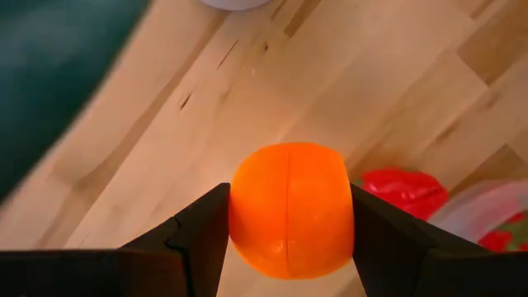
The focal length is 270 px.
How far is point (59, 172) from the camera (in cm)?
22.8
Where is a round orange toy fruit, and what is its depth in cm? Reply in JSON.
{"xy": [290, 197], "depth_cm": 8.4}
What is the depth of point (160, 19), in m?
0.192
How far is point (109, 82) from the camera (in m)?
0.206
